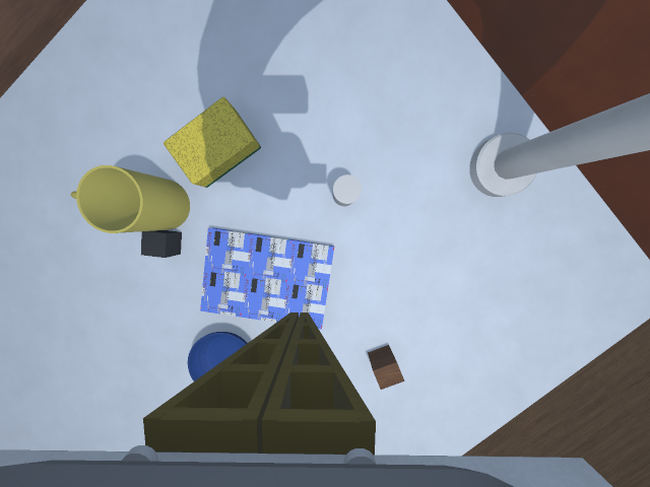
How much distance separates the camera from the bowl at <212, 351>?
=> 39.5 centimeters
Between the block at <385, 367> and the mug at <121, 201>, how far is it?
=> 45.5 centimeters
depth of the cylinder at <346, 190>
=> 30.6 centimeters
